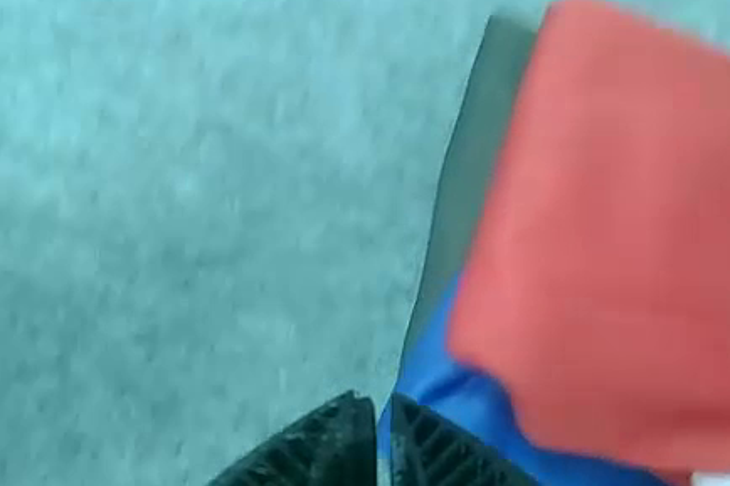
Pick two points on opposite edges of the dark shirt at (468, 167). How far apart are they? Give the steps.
Real size ≈ 13.0 cm
Edge pixels: (410, 356), (514, 18)
Apparent size = √((514 − 410)² + (356 − 18)²) = 354 px
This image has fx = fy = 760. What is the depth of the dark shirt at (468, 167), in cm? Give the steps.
Distance from the camera = focal length × real size / apparent size = 760 × 13.0 / 354 = 27.9 cm
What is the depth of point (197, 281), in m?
0.287
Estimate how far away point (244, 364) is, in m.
0.286
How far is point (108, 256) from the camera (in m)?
0.282
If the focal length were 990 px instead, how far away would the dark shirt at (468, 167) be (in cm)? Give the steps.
Distance from the camera = focal length × real size / apparent size = 990 × 13.0 / 354 = 36.4 cm
